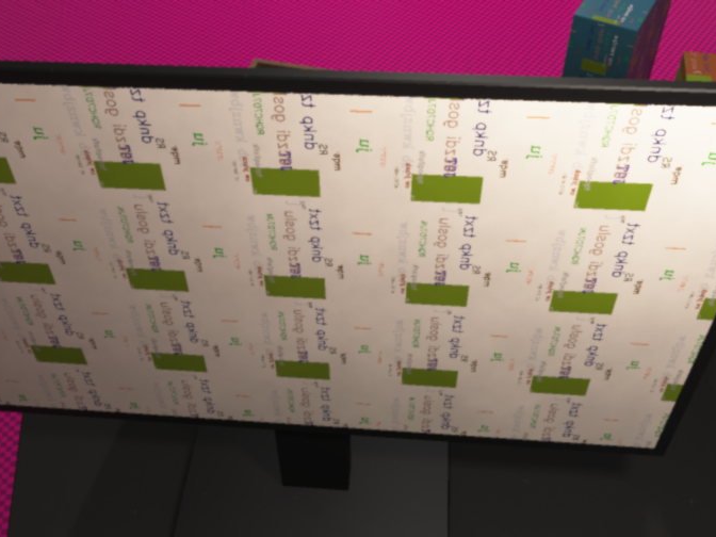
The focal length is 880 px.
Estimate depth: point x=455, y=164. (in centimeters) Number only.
44.6
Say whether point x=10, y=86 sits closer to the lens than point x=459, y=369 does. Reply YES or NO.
YES
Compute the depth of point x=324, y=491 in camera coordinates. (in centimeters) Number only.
72.5
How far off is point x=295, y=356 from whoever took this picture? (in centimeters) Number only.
57.7
